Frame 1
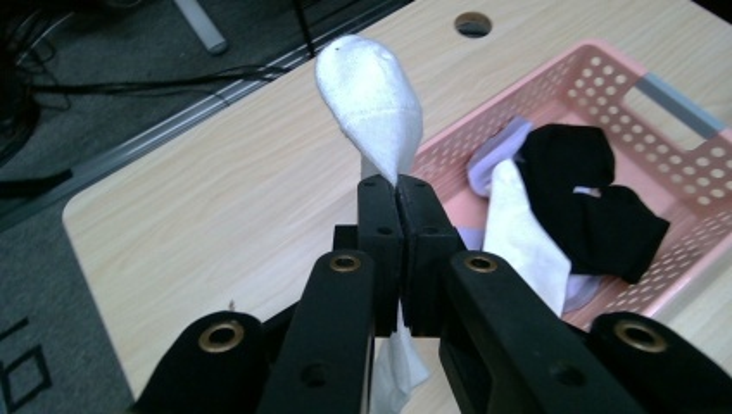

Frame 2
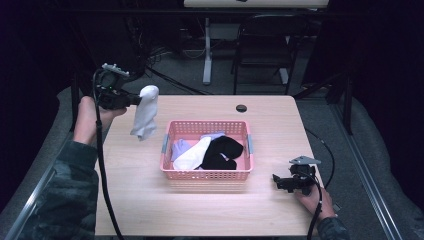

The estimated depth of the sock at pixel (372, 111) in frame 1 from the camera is 5 inches.
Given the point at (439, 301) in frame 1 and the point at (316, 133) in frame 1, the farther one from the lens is the point at (316, 133) in frame 1.
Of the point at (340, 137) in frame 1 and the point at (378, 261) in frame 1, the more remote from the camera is the point at (340, 137) in frame 1.
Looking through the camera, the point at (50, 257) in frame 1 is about 43 inches away.
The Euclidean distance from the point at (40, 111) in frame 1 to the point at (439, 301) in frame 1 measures 67 inches.
